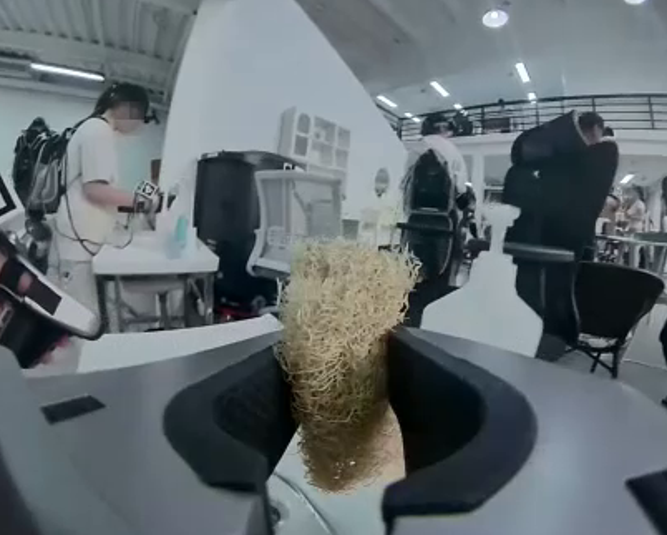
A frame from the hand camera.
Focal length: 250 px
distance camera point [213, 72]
137 cm

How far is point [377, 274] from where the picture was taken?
10 cm

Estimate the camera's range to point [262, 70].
227 cm

